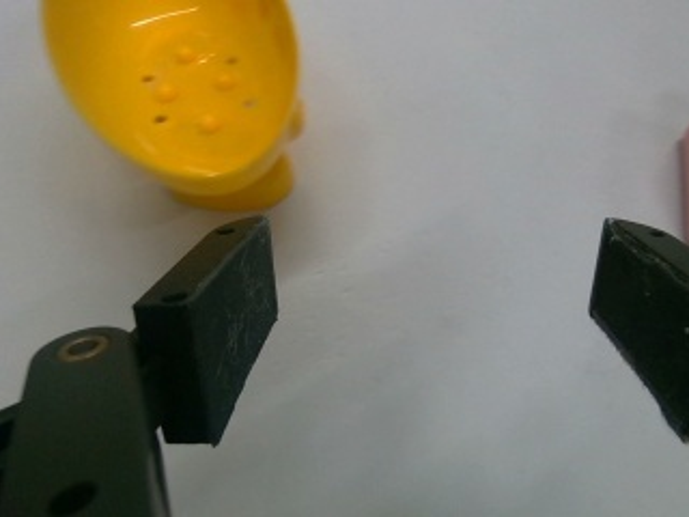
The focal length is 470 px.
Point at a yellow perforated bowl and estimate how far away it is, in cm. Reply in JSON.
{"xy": [177, 67], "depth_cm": 17.6}
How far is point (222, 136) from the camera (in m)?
0.165
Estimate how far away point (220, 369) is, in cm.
8.0
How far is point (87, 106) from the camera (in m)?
0.135
